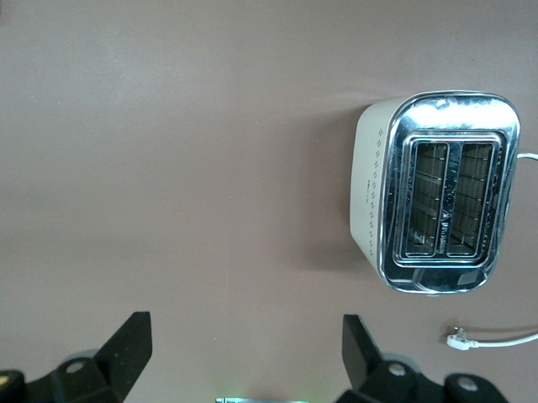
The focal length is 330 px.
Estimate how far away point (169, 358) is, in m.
0.642
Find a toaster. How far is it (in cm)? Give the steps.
Position in the image: (435, 153)
Edge pixels: (419, 292), (442, 91)
Span in pixels = sqrt((442 - 419)^2 + (292 - 91)^2) = 202 px
Actual span ≈ 24.6 cm
Distance from the camera = focal length * actual span / span in pixels = 330 * 24.6 / 202 = 40.2 cm
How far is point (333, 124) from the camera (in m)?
0.542
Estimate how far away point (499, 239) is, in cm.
40.0
